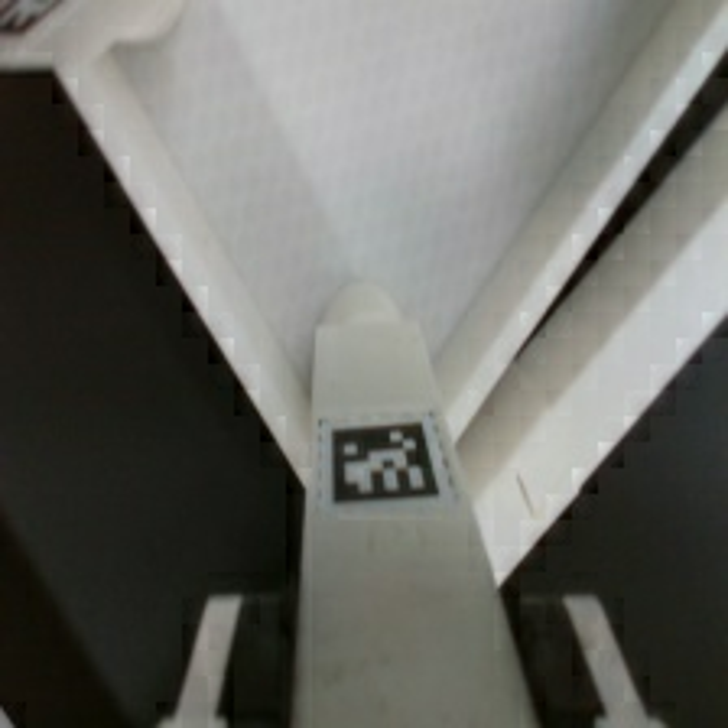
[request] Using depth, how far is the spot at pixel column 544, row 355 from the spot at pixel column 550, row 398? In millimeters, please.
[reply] Approx. 16 mm
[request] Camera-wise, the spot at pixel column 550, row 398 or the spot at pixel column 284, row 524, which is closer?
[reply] The spot at pixel column 550, row 398
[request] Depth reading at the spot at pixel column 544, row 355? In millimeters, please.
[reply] Approx. 184 mm
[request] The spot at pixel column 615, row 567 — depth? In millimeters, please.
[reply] Approx. 216 mm
